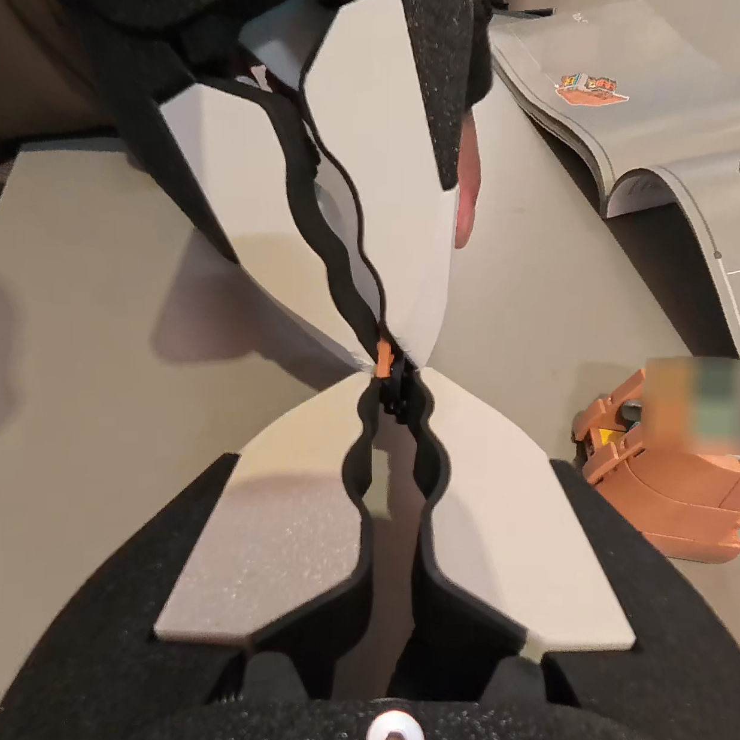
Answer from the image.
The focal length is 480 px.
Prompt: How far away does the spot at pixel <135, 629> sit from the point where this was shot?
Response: I'd say 0.063 m.

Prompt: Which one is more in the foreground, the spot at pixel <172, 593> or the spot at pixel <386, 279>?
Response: The spot at pixel <172, 593> is closer.

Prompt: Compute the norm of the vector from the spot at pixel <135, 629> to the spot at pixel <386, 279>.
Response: approx 0.099 m

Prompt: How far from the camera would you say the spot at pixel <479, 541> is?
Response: Depth: 0.075 m.

